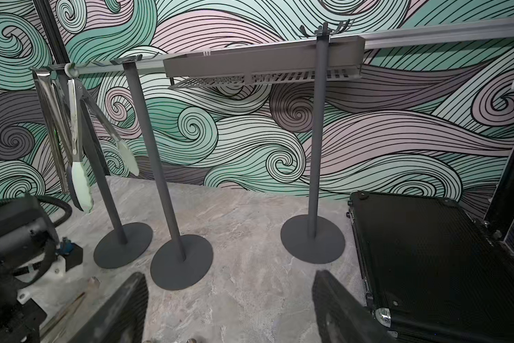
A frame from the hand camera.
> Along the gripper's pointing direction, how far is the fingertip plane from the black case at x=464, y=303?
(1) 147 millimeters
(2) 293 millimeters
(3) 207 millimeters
(1)
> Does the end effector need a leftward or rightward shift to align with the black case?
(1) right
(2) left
(1)
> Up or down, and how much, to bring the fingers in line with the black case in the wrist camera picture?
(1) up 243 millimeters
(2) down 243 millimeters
(2)
